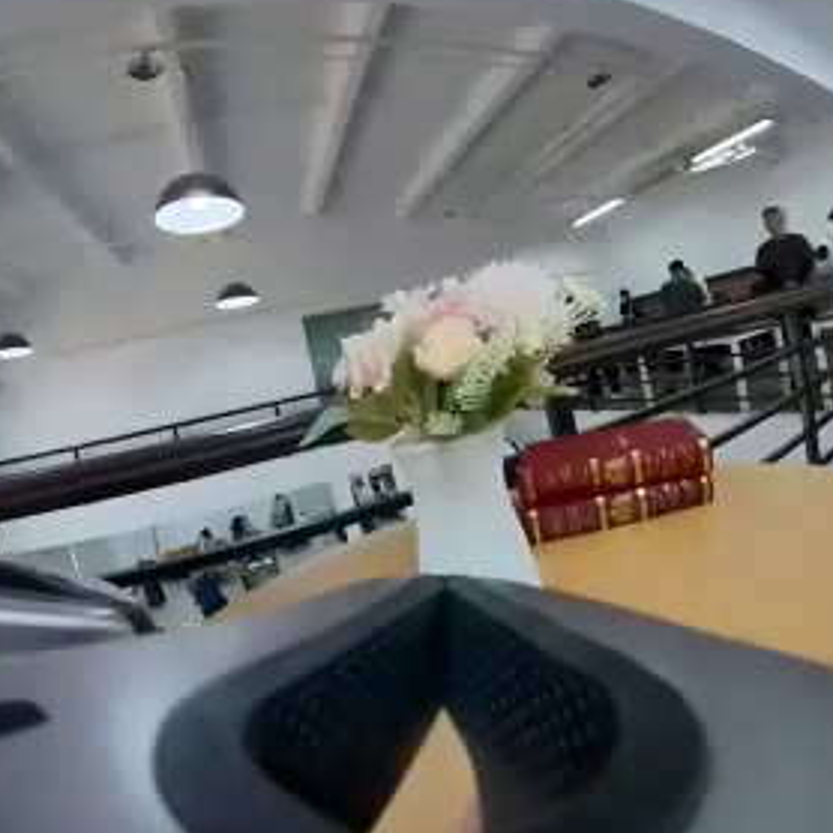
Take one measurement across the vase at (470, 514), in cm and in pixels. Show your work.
Real size ≈ 5.7 cm
Opposite edges: (419, 528), (512, 504)
Apparent size = sqrt((512 - 419)^2 + (528 - 504)^2) = 96 px
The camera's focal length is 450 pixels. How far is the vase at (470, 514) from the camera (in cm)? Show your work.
Depth = focal length * real size / apparent size = 450 * 5.7 / 96 = 26.7 cm
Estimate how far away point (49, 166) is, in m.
2.903
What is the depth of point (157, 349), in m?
5.237
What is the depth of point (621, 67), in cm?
344.6
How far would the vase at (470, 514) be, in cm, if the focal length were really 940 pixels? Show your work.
Depth = focal length * real size / apparent size = 940 * 5.7 / 96 = 55.8 cm
